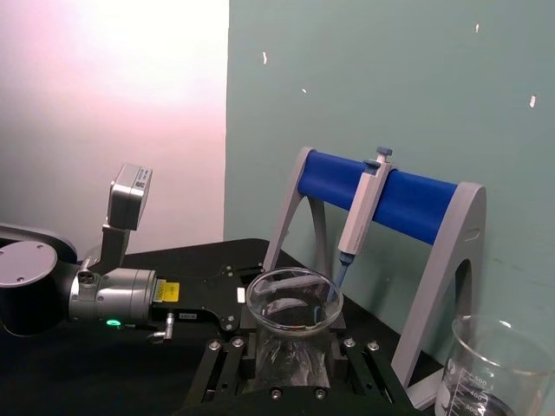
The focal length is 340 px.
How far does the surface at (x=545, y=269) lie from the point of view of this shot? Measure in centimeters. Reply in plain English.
About 36 cm.
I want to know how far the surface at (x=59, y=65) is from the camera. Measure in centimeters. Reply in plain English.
About 81 cm from the camera.
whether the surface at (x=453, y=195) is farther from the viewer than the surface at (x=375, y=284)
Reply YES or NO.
NO
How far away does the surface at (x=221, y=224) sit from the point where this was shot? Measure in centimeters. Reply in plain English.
It's about 113 cm away.
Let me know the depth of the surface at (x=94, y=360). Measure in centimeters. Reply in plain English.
It's roughly 44 cm from the lens.
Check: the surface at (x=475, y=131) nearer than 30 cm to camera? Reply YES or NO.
NO
